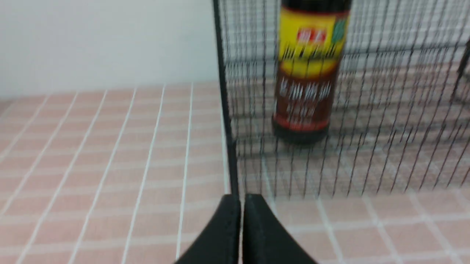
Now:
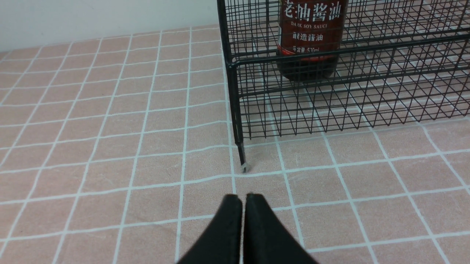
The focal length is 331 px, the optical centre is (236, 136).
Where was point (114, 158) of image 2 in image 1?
[113, 212]
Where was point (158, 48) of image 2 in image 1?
[161, 103]
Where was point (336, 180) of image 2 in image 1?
[328, 242]
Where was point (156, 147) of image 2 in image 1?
[155, 202]
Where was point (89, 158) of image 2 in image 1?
[90, 209]
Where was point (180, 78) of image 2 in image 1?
[180, 134]
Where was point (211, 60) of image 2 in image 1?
[210, 117]
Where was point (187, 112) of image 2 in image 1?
[186, 168]
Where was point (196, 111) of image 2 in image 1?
[195, 167]
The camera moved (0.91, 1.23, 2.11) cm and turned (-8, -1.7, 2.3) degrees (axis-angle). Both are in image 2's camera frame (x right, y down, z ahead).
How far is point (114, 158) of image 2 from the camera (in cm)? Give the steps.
Same point in image 1: (113, 212)
Lens distortion: small
Corrected for the turn = (113, 212) rotated by (8, 1.7, -2.3) degrees = (129, 169)
Shift in x = 129 - 114 = 15 px
Pixels from centre = 129 - 236 = -107 px
Depth = (focal length * move right - pixels from centre * move ahead) / shift = (331 * 0.91 - (-107) * 2.11) / 15 = (301.21 - (-225.77)) / 15 = 526.98 / 15 = 35.1 cm
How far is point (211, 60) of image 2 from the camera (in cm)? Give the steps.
Same point in image 1: (210, 117)
Lens distortion: small
Corrected for the turn = (210, 117) rotated by (8, 1.7, -2.3) degrees = (218, 71)
Shift in y = 71 - 60 = 11 px
Pixels from centre = 71 - 136 = -65 px
Depth = (focal length * move down - pixels from centre * move ahead) / shift = (331 * 1.23 - (-65) * 2.11) / 11 = (407.13 - (-137.15)) / 11 = 544.28 / 11 = 49.5 cm
